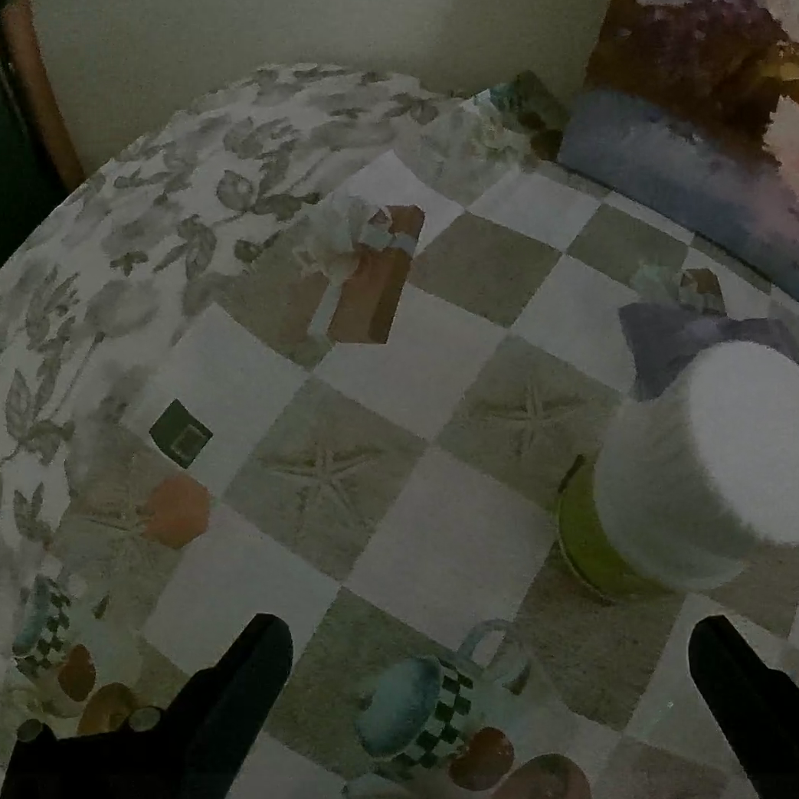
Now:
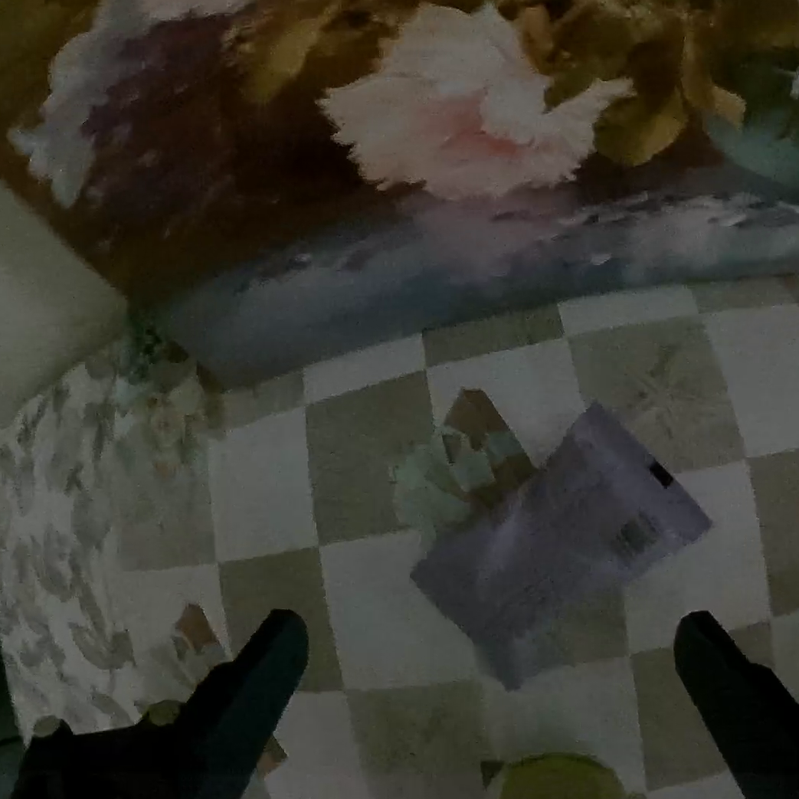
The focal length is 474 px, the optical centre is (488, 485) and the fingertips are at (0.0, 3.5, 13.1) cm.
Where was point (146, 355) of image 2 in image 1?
[508, 102]
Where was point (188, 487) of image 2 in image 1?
[480, 168]
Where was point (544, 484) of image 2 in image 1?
[736, 325]
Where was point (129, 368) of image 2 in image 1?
[496, 94]
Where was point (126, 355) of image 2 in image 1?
[500, 89]
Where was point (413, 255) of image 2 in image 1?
[739, 189]
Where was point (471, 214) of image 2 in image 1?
[782, 197]
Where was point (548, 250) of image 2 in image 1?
[794, 248]
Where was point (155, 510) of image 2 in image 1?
[446, 157]
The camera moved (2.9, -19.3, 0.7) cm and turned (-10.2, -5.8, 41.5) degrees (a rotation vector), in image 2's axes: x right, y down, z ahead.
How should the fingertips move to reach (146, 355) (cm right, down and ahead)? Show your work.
Match in image 1: (508, 102)
Lens distortion: too large to triangulate
Depth by eye ≈ 21.4 cm
Right of the camera ≈ -19.8 cm
Down from the camera ≈ -7.5 cm
Offset = (right, down, depth) - fingertips = (-19.8, -7.5, 21.4) - (0.0, 3.5, 13.1) = (-19.8, -11.0, 8.3) cm
Would the fingertips close on that exact spot? no
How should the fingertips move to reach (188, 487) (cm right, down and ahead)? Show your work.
Match in image 1: (480, 168)
Lens distortion: too large to triangulate
Depth by eye ≈ 21.4 cm
Right of the camera ≈ -15.8 cm
Down from the camera ≈ 0.1 cm
Offset = (right, down, depth) - fingertips = (-15.8, 0.1, 21.4) - (0.0, 3.5, 13.1) = (-15.8, -3.4, 8.3) cm
Would the fingertips close on that exact spot? no
